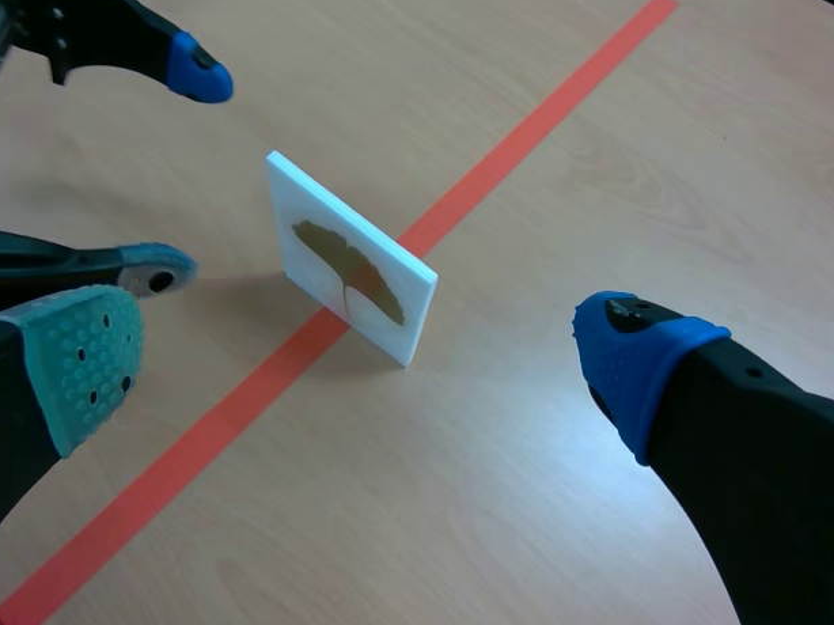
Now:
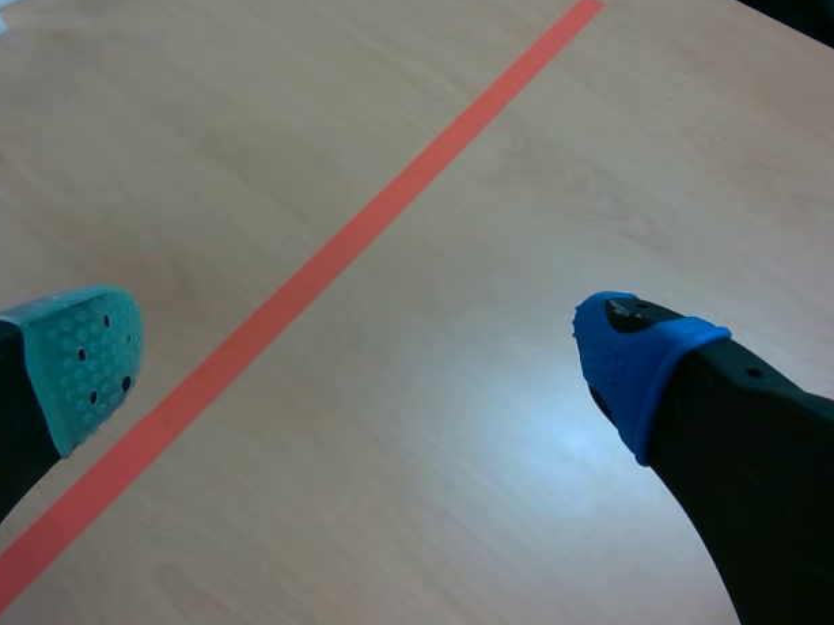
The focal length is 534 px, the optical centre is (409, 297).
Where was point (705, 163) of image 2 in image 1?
[786, 172]
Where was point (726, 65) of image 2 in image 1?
[810, 69]
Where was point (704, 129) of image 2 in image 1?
[785, 136]
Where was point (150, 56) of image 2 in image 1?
[218, 53]
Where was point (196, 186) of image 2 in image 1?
[262, 183]
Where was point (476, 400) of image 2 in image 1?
[541, 410]
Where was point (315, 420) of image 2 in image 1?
[377, 423]
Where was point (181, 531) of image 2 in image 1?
[242, 529]
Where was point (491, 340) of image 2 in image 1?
[557, 349]
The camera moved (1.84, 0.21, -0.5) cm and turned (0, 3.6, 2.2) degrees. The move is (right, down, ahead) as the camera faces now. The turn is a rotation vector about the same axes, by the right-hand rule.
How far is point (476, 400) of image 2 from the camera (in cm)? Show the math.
Same point in image 1: (541, 410)
Lens distortion: small
With the camera's turn undone = (541, 410) rotated by (0, -3.6, -2.2) degrees = (510, 404)
Disparity in x = 510 − 476 = 34 px
Pixels from centre = 510 − 409 = 101 px
Depth = (focal length × move right − pixels from centre × move ahead) / disparity = (534 × 1.84 − 101 × (-0.5)) / 34 = (982.56 − (-50.5)) / 34 = 1033.06 / 34 = 30.4 cm
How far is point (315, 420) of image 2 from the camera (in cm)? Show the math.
Same point in image 1: (377, 423)
Lens distortion: small
With the camera's turn undone = (377, 423) rotated by (0, -3.6, -2.2) degrees = (348, 425)
Disparity in x = 348 − 315 = 33 px
Pixels from centre = 348 − 409 = -61 px
Depth = (focal length × move right − pixels from centre × move ahead) / disparity = (534 × 1.84 − (-61) × (-0.5)) / 33 = (982.56 − 30.5) / 33 = 952.06 / 33 = 28.9 cm
